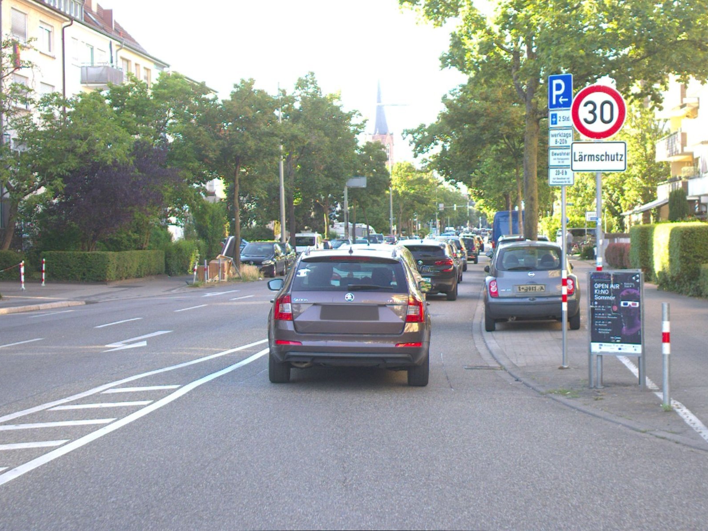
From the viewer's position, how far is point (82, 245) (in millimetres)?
61214

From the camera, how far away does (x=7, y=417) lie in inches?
518

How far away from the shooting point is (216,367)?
725 inches

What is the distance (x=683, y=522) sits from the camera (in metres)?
8.64

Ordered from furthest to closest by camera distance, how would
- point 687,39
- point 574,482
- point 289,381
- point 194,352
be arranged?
point 687,39 > point 194,352 > point 289,381 > point 574,482

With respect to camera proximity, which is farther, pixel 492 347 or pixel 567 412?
pixel 492 347

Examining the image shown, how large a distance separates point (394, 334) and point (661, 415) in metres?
2.79

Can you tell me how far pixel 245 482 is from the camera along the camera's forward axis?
32.4 ft

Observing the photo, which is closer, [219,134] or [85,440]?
[85,440]

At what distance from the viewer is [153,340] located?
78.0 feet

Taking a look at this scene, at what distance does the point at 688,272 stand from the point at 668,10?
38.9ft

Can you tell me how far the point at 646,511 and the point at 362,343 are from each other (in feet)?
20.6

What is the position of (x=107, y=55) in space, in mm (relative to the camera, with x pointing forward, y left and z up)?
(77993, 12668, 10762)

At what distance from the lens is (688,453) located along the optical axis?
11694mm

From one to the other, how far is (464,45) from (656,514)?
2469 cm

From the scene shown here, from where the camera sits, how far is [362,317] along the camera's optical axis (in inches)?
600

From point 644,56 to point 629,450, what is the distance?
740 inches

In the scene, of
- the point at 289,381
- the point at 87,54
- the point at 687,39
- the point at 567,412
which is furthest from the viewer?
the point at 87,54

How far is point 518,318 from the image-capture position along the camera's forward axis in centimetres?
2588

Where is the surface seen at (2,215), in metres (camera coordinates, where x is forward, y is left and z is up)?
(52.27, 12.13, 1.72)

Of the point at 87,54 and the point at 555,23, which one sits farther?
the point at 87,54

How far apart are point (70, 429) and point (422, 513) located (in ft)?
15.1

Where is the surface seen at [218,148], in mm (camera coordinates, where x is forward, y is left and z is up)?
(57985, 5168, 4429)
